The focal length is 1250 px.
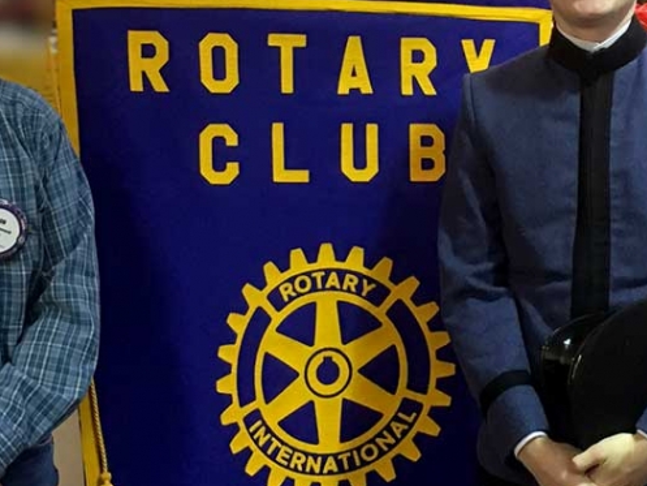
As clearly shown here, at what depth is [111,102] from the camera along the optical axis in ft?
6.43

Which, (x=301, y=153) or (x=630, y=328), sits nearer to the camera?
(x=630, y=328)

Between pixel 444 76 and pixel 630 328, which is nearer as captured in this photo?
pixel 630 328

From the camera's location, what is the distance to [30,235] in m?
1.78

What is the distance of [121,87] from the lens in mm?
1960

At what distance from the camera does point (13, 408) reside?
5.58 feet

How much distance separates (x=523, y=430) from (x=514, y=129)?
433mm

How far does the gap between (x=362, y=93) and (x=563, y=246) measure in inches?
19.1

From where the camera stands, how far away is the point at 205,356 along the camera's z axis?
2.03 meters

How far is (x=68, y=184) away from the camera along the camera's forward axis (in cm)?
181

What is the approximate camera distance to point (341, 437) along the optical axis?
210 centimetres

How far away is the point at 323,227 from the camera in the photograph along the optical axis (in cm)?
207

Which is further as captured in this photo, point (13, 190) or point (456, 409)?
point (456, 409)

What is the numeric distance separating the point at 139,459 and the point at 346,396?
359mm

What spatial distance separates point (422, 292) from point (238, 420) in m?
0.38

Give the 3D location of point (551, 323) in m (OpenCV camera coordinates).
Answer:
(0.33, 0.12, 1.79)

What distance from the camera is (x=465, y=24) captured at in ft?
6.95

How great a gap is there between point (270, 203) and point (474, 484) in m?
0.62

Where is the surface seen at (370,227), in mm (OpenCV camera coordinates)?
(78, -26, 2086)

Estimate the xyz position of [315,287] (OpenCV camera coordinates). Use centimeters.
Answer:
(-1, 7, 208)

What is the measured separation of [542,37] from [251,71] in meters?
0.52
